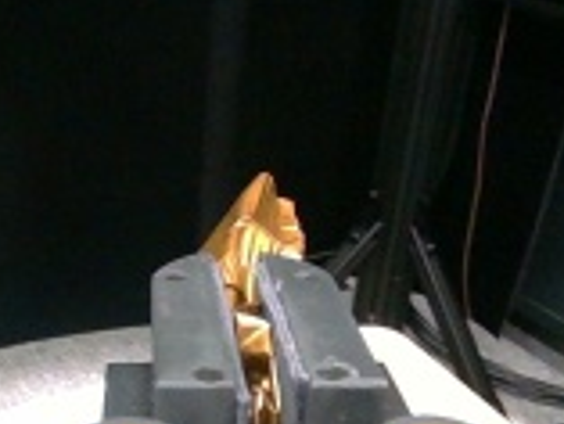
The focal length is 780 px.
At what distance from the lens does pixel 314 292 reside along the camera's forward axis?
0.329 feet

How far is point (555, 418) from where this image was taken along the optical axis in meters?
1.478

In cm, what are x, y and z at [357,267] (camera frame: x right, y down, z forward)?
(13.3, 10.4, 146.3)

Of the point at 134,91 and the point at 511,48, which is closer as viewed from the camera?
the point at 134,91

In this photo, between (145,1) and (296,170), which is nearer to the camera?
(145,1)

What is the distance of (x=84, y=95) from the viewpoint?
107.5cm

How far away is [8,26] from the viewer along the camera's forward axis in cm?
97.9

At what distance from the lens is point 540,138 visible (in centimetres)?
129.7

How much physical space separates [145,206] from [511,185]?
0.606 meters

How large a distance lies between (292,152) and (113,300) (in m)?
0.385

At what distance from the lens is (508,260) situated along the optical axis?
1.414m

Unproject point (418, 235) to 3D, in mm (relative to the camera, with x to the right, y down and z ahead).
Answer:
(230, 43, 1400)

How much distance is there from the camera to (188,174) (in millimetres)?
1227

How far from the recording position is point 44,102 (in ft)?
3.433

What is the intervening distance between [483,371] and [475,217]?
0.907 feet

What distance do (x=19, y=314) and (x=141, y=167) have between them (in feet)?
0.974

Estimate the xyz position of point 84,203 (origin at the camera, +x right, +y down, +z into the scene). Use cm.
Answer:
(-29.7, -1.3, 114.5)

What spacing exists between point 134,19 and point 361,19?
0.399 metres

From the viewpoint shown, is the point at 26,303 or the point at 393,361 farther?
the point at 26,303

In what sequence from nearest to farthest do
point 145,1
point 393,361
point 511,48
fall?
point 393,361
point 145,1
point 511,48

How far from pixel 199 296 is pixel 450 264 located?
1427 millimetres

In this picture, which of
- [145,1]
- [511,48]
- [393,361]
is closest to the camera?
[393,361]

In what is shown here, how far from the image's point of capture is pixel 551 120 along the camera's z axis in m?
1.276
